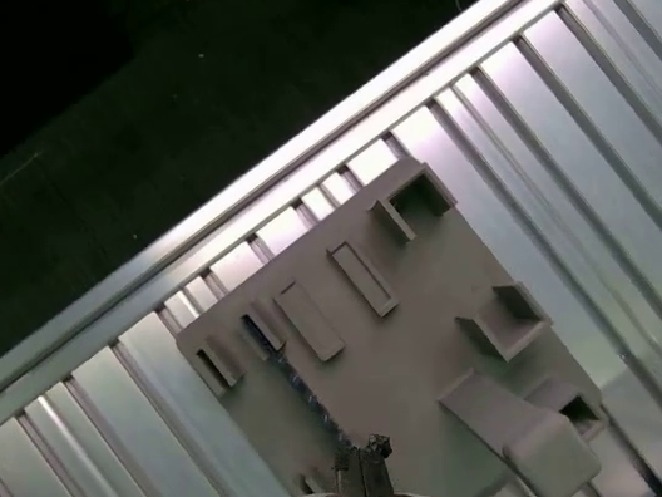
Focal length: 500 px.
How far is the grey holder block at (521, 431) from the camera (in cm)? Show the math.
True size ≈ 2.8 cm
Edge pixels: (500, 454), (544, 408)
Size in pixels = √((544 - 500)² + (454 - 408)²) = 64 px
Depth = focal length · true size / size in pixels = 500 · 2.8 / 64 = 21.9 cm
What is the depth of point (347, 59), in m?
1.191
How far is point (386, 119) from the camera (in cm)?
35.2
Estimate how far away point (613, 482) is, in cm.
34.1
